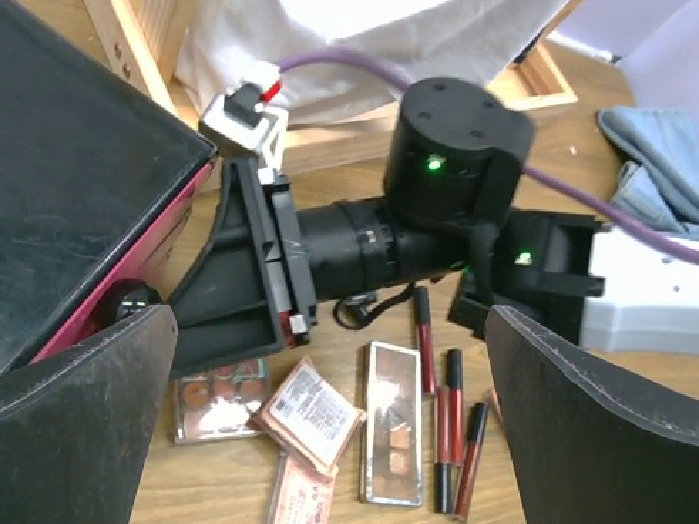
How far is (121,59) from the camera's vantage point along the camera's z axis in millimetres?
459

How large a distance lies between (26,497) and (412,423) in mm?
408

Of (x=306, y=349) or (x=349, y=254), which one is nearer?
(x=349, y=254)

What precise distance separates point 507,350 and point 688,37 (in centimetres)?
102.6

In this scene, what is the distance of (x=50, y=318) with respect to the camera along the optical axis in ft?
0.680

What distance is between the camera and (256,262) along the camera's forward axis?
11.31 inches

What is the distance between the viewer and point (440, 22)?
1.151 ft

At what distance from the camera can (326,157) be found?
530 millimetres

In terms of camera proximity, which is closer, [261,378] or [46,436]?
[46,436]

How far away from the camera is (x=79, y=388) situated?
0.100 metres

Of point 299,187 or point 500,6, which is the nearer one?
point 500,6

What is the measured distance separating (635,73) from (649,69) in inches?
1.10

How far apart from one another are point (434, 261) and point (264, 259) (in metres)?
0.105

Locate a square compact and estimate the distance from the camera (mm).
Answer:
[311,412], 413 mm

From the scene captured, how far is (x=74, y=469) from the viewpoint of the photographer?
99mm

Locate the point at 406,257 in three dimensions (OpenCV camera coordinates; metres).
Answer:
(0.033, -0.003, 0.321)

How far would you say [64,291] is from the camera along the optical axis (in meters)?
0.213

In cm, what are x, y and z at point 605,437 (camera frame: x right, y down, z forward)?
(3.8, 2.6, 8.2)
